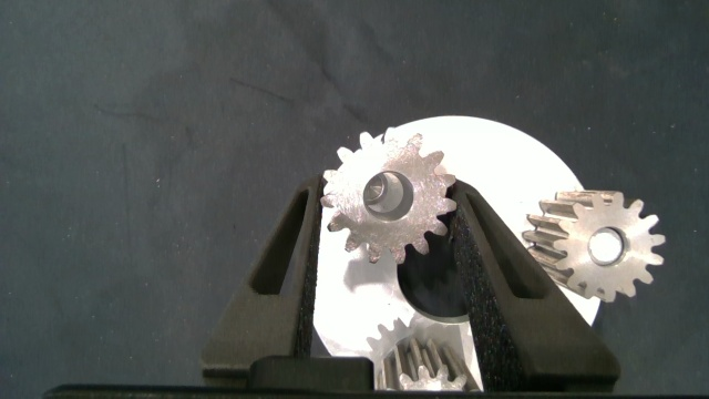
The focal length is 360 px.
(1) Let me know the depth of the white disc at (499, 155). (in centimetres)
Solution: 16.4 centimetres.
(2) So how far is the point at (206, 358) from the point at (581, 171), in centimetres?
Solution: 17.7 centimetres.
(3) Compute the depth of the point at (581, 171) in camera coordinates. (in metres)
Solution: 0.171 metres.
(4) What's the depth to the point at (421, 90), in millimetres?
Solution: 171 millimetres.
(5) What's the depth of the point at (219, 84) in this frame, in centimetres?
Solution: 17.2 centimetres.
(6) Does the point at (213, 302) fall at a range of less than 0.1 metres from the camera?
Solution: No.
